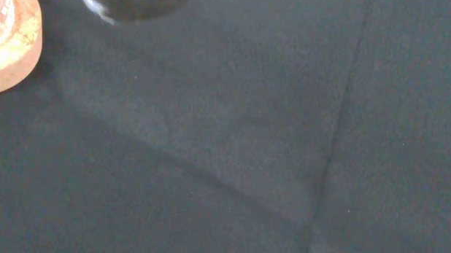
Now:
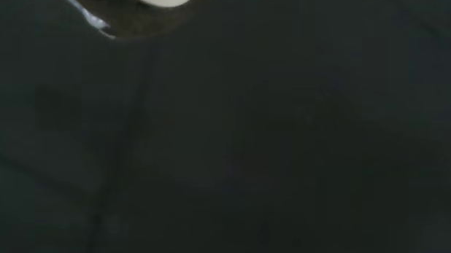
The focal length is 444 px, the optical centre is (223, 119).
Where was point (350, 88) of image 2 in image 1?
out of view
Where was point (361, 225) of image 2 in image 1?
out of view
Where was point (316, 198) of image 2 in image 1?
out of view
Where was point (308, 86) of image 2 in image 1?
out of view
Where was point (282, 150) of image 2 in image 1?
out of view
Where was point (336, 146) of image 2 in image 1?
out of view
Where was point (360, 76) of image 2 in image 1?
out of view
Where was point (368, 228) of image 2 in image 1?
out of view
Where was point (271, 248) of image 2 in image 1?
out of view
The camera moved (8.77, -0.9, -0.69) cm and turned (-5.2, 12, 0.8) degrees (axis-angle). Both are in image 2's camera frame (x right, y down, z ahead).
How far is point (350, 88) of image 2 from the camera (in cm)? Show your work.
In image 1: out of view, so can't triangulate
Depth ≈ 52.8 cm
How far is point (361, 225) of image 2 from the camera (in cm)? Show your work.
In image 1: out of view, so can't triangulate
Depth ≈ 46.9 cm
